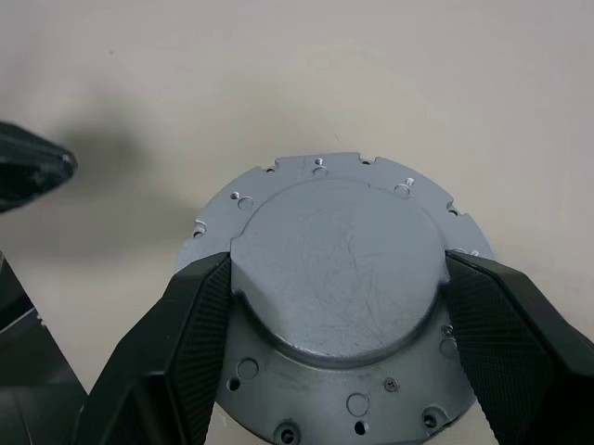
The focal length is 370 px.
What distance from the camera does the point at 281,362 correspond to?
0.085m

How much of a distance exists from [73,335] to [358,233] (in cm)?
10.8

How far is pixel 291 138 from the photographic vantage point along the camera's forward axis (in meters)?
0.176

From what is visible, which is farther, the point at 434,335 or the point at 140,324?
the point at 434,335

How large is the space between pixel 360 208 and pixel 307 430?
58 millimetres

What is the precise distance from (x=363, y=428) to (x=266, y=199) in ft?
0.210

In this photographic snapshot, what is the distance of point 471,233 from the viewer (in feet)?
0.347

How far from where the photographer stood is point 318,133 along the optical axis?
17.7 centimetres

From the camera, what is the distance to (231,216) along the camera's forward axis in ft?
0.353

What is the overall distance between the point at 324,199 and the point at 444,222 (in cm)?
3.6

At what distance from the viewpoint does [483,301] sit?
7.7 cm

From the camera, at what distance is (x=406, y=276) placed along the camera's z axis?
0.093 meters

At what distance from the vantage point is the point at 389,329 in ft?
0.281

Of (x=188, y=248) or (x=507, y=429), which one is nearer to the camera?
(x=507, y=429)

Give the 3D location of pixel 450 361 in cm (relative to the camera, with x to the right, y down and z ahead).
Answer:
(3.7, 3.2, 8.6)

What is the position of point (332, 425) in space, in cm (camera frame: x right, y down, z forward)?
(0.8, 4.3, 7.7)

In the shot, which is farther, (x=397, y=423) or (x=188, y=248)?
(x=188, y=248)

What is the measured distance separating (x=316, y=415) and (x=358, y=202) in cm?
5.6

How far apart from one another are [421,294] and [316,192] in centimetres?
4.0

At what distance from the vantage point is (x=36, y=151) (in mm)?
102

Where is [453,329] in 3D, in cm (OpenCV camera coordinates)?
(3.9, 2.6, 9.0)
